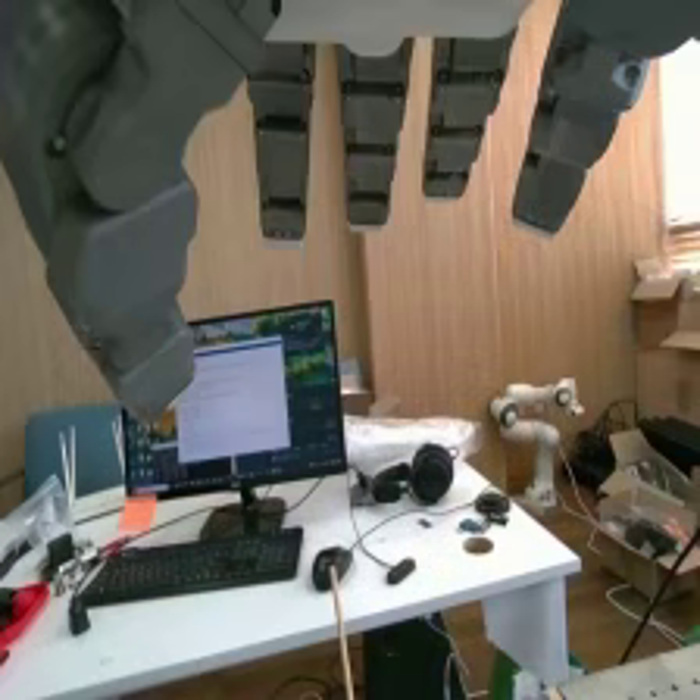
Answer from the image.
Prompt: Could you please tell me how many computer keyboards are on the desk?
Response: One keyboard

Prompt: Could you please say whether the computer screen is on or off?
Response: It is on

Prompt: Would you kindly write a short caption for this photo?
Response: Robot hand above a cluttered computer desk

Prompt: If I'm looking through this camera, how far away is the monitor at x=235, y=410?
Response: 1.06 m

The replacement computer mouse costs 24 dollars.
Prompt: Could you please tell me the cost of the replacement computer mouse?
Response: 24 dollars

